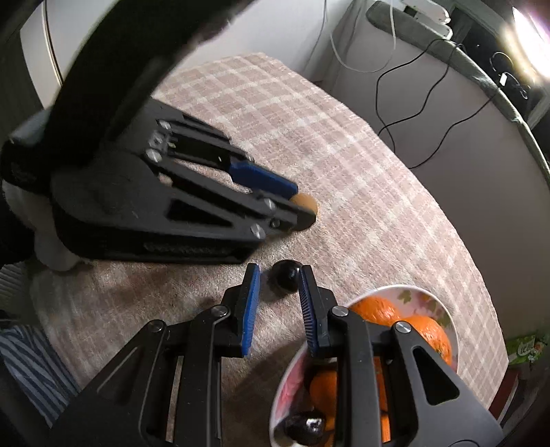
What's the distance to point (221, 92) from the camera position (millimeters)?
233mm
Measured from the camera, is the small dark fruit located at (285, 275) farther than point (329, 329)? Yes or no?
yes
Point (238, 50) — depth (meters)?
0.306m
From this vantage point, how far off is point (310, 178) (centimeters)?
19.6cm
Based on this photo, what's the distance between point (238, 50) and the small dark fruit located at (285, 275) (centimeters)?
39.9cm
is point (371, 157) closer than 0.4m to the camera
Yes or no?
yes
